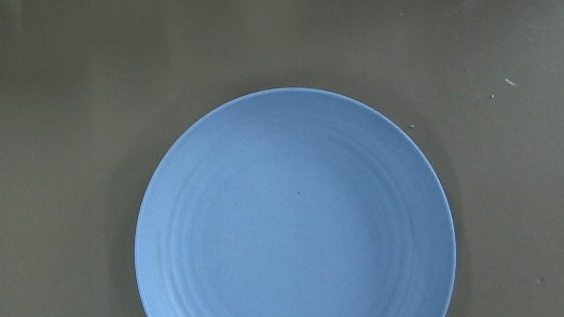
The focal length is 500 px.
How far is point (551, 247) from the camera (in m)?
0.381
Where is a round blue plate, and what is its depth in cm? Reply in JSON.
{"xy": [296, 237], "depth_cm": 37.7}
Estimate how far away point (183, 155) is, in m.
0.366
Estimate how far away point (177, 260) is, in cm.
36.9
